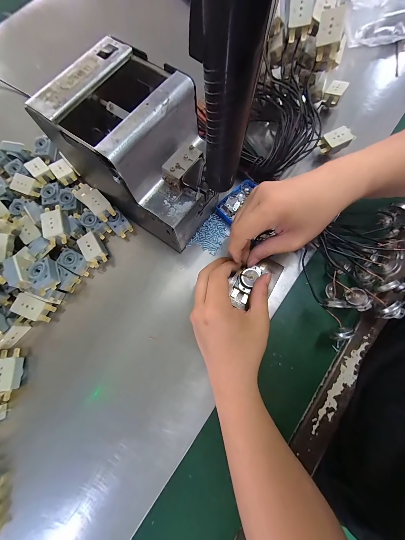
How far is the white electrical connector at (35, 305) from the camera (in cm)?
28.4
